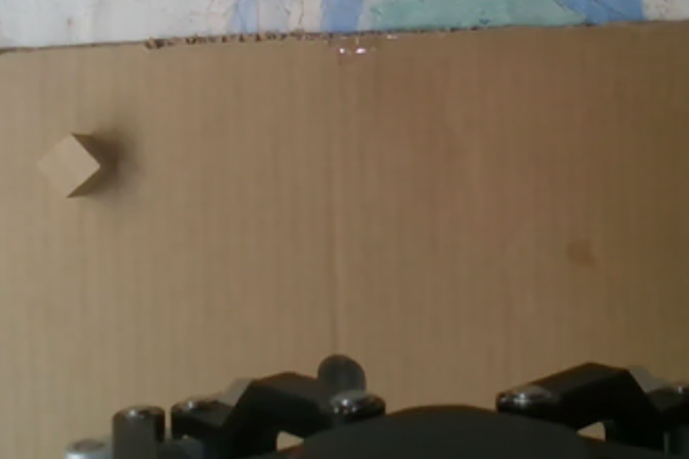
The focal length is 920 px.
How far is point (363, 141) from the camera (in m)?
0.418
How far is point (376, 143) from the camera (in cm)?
41.8
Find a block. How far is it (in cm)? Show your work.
Location: (72, 162)
Endpoints: (55, 144), (95, 184)
Apparent size = sqrt((95 - 55)^2 + (184 - 144)^2) = 57 px
Actual size: about 2.4 cm
Distance from the camera = focal length * actual size / apparent size = 920 * 2.4 / 57 = 38.7 cm
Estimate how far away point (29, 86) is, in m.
0.417
